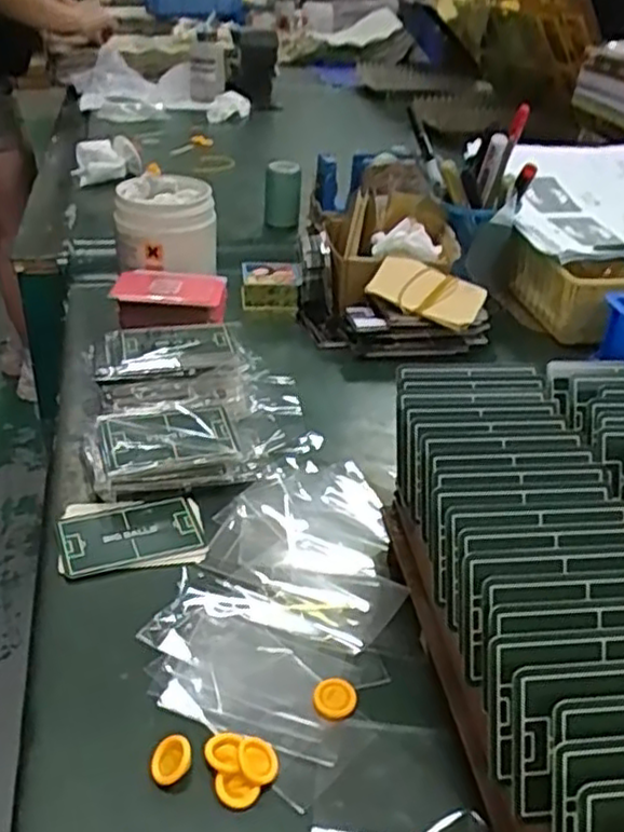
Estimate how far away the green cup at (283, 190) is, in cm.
86.1
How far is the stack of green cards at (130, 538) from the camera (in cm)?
46.3
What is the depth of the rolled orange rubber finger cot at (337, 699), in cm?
36.4
